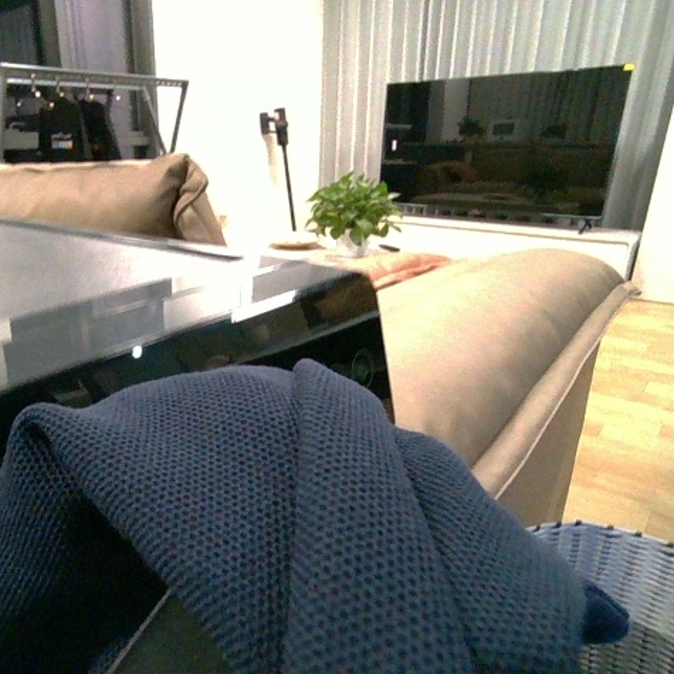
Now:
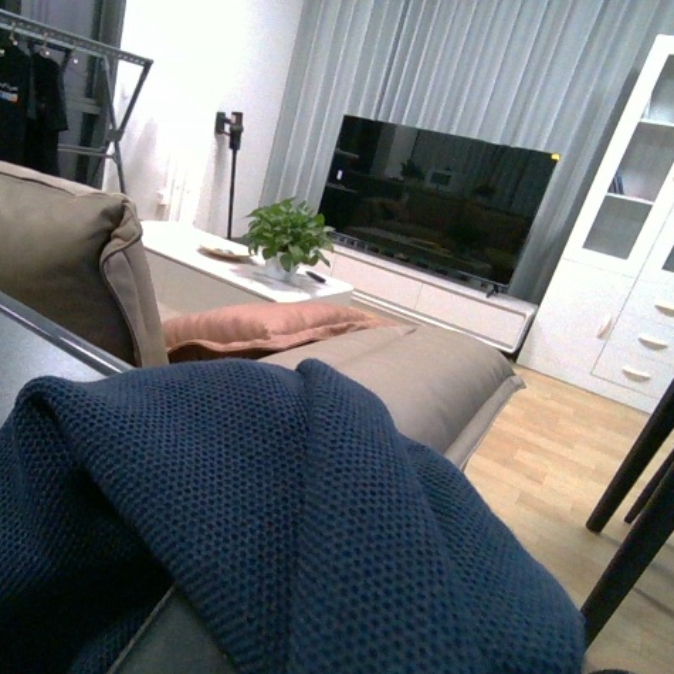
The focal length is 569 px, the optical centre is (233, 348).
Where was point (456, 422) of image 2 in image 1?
[565, 324]
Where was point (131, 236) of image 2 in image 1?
[198, 186]
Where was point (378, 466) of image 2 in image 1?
on the gripper
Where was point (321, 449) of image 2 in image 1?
on the gripper
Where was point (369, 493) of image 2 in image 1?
on the gripper
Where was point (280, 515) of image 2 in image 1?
on the gripper
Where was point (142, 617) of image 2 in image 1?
on the gripper
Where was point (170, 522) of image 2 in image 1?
on the gripper
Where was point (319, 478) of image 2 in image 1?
on the gripper
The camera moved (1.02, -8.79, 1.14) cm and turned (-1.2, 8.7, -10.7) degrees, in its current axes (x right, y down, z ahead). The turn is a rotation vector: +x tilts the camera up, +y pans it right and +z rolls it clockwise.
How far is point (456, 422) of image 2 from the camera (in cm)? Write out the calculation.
Same point in image 1: (565, 324)
Lens distortion: small
With the camera's turn undone = (565, 324) rotated by (1.2, -8.7, 10.7) degrees = (458, 364)
Disparity in y = 364 - 422 = -58 px
Pixels from centre = 364 - 348 = 16 px
Depth = (focal length * move down - pixels from centre * move ahead) / disparity = (569 * (-8.79) - 16 * 1.14) / (-58) = (-5001.51 - 18.24) / (-58) = -5019.75 / (-58) = 86.5 cm
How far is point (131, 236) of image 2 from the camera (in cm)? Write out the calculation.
Same point in image 1: (198, 186)
Lens distortion: small
With the camera's turn undone = (198, 186) rotated by (1.2, -8.7, 10.7) degrees = (143, 158)
Disparity in y = 158 - 236 = -78 px
Pixels from centre = 158 - 348 = -190 px
Depth = (focal length * move down - pixels from centre * move ahead) / disparity = (569 * (-8.79) - (-190) * 1.14) / (-78) = (-5001.51 - (-216.6)) / (-78) = -4784.91 / (-78) = 61.3 cm
